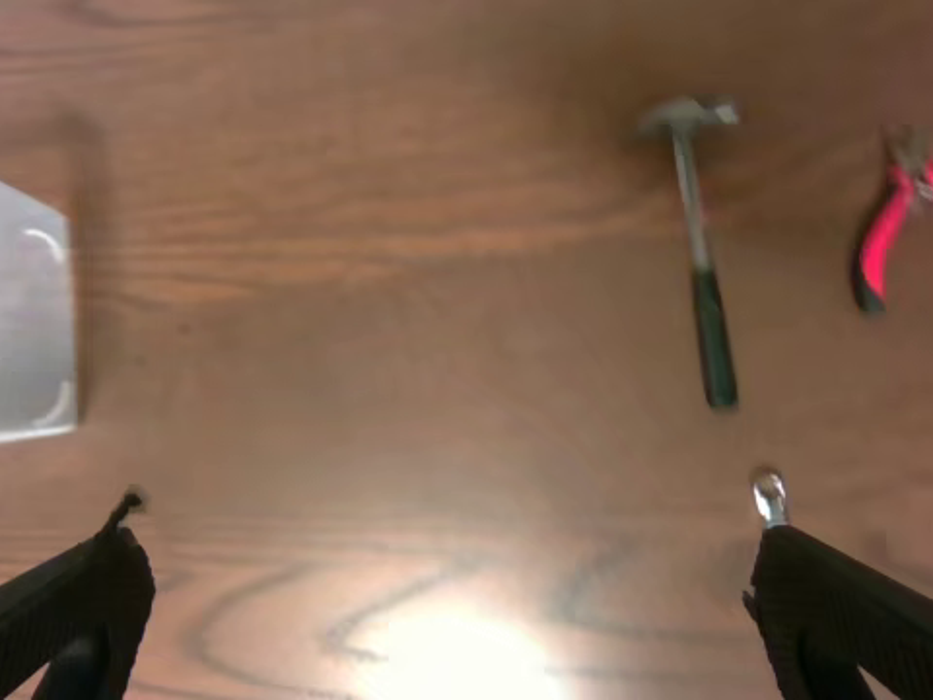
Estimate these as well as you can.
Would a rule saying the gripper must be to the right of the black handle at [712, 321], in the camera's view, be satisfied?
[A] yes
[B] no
[B]
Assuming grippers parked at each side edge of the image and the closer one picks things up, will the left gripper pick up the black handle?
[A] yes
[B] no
[B]
